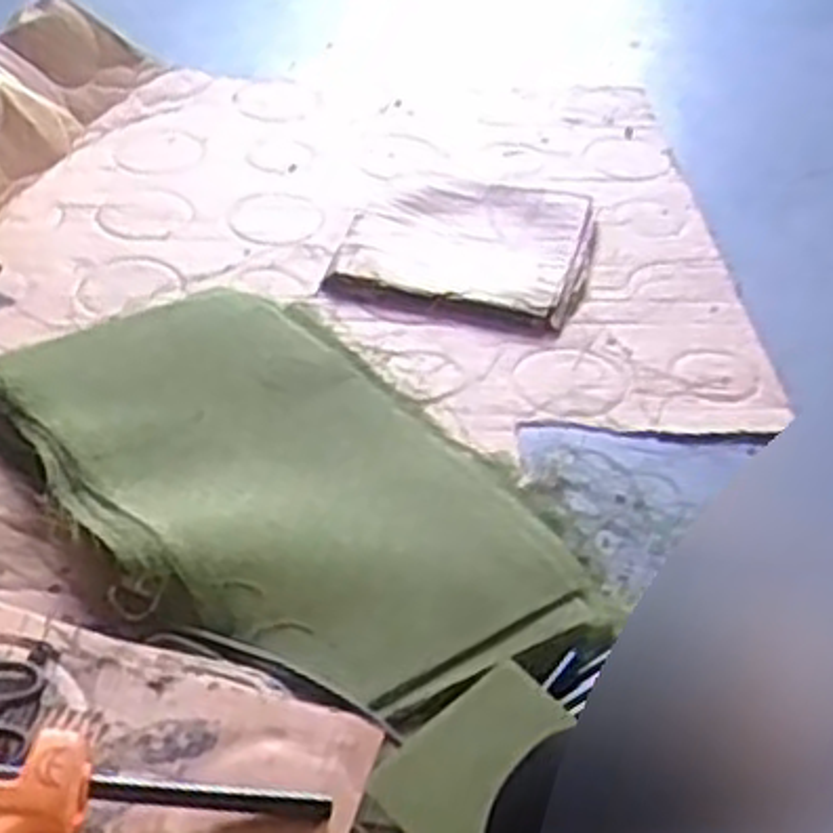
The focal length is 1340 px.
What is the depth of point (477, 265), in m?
1.601
